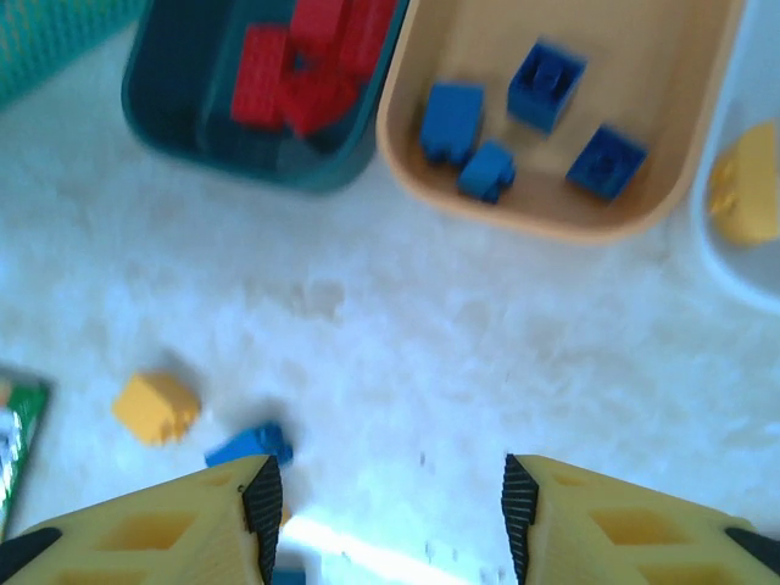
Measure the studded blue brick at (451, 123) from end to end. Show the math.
Real size ≈ 4.6 cm
Edges: (444, 161), (459, 83)
Apparent size = √((459 - 444)² + (161 - 83)²) = 79 px
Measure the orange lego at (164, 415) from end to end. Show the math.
Real size ≈ 4.9 cm
Edges: (128, 385), (184, 432)
Apparent size = √((184 - 128)² + (432 - 385)²) = 73 px
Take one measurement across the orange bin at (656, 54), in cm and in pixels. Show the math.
Real size ≈ 16.4 cm
Edges: (378, 121), (709, 121)
Apparent size = 709 - 378 = 331 px
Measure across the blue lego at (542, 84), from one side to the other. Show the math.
Real size ≈ 3.3 cm
Edges: (517, 72), (569, 98)
Apparent size = √((569 - 517)² + (98 - 72)²) = 58 px
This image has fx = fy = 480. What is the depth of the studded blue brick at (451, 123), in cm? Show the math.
Depth = focal length · real size / apparent size = 480 · 4.6 / 79 = 27.9 cm
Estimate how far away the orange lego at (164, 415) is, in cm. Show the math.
Depth = focal length · real size / apparent size = 480 · 4.9 / 73 = 32.2 cm
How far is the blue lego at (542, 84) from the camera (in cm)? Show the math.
Depth = focal length · real size / apparent size = 480 · 3.3 / 58 = 27.3 cm
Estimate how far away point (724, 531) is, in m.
0.062
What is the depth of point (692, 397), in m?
0.280
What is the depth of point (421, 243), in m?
0.320
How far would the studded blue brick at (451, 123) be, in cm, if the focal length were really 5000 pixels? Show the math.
Depth = focal length · real size / apparent size = 5000 · 4.6 / 79 = 291.1 cm
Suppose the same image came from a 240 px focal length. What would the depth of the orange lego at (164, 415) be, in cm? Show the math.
Depth = focal length · real size / apparent size = 240 · 4.9 / 73 = 16.1 cm
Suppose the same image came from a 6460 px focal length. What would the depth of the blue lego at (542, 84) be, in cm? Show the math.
Depth = focal length · real size / apparent size = 6460 · 3.3 / 58 = 367.6 cm
